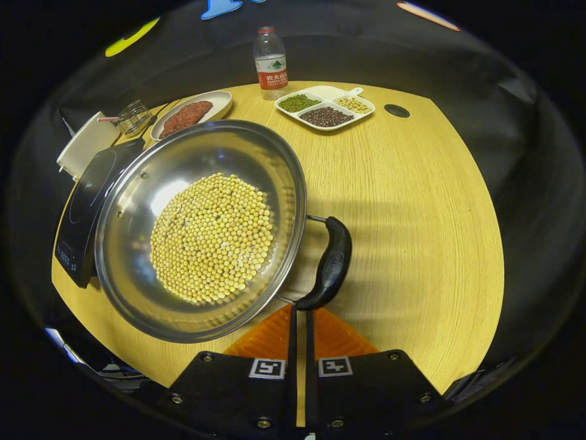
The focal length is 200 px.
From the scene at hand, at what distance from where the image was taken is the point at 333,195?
0.24 metres

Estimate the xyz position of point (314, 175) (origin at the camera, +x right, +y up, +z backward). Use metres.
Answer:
(0.029, 0.067, -0.254)

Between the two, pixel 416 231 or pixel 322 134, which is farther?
pixel 322 134

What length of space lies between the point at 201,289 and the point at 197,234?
76mm

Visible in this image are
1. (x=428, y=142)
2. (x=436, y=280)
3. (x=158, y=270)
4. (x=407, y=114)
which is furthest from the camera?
(x=407, y=114)

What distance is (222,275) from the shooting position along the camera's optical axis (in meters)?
0.20

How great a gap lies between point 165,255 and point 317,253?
0.19 metres

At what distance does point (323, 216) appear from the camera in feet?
0.74

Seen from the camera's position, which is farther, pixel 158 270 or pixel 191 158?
pixel 191 158

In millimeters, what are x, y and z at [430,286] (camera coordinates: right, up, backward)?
(157, -86, -171)

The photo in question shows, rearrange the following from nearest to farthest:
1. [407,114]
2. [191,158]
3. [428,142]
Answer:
[191,158] → [428,142] → [407,114]

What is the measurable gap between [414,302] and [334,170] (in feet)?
0.70

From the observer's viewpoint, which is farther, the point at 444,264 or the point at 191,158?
the point at 191,158

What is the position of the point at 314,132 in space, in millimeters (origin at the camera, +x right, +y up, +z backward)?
(35, 163, -292)

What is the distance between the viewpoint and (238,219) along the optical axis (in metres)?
0.22

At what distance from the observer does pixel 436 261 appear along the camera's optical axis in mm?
183

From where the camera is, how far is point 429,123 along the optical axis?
28.9cm

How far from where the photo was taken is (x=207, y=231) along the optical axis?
0.716 feet

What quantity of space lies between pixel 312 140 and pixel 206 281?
0.880 feet

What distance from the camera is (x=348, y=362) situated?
62 mm

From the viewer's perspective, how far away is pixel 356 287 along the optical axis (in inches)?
7.29

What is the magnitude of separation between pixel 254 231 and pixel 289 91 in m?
0.39

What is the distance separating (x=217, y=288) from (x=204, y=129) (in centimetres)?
22.1
